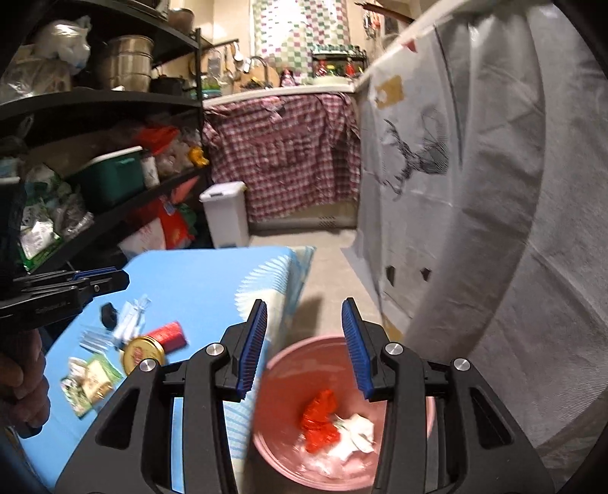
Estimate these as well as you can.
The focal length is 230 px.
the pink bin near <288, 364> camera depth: 337 millimeters
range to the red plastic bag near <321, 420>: 365 millimeters
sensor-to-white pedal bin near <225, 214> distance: 1081 millimeters
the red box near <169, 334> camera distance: 292 millimeters
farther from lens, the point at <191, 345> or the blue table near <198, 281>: The blue table near <198, 281>
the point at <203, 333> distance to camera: 332 millimeters
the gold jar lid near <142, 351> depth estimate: 253 millimeters
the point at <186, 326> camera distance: 342 millimeters
